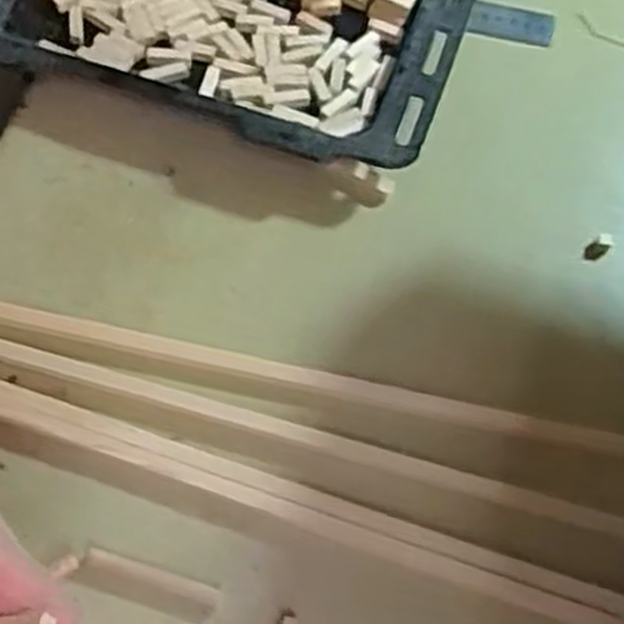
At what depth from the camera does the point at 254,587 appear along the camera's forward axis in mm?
453

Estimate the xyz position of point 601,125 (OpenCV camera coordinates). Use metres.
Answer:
(0.189, -0.121, 0.611)

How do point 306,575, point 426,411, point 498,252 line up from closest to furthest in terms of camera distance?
point 306,575 < point 426,411 < point 498,252

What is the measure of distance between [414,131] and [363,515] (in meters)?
0.245

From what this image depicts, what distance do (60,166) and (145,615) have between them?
0.992 ft

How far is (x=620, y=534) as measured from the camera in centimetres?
47.9

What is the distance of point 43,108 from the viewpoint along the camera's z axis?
584 millimetres

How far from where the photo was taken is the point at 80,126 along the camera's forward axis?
1.912 ft

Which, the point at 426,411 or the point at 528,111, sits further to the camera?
the point at 528,111

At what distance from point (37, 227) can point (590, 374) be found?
0.355 metres

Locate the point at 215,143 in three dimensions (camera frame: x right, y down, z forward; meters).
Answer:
(-0.065, -0.111, 0.578)

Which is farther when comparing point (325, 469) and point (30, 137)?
point (30, 137)

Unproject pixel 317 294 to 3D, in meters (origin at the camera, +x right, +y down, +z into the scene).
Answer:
(0.003, -0.010, 0.540)

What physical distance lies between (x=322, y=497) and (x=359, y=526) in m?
0.026

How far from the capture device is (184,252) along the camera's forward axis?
0.547m

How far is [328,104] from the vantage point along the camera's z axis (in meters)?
0.582

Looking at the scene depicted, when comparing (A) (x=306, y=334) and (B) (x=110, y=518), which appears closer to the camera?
(B) (x=110, y=518)

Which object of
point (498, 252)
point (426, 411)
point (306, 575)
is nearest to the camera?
point (306, 575)

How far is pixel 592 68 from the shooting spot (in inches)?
24.89

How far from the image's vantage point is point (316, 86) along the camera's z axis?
0.587 m

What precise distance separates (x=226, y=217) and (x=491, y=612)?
0.948ft

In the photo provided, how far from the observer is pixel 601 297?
557 mm

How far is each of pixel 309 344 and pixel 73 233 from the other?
17.1 cm
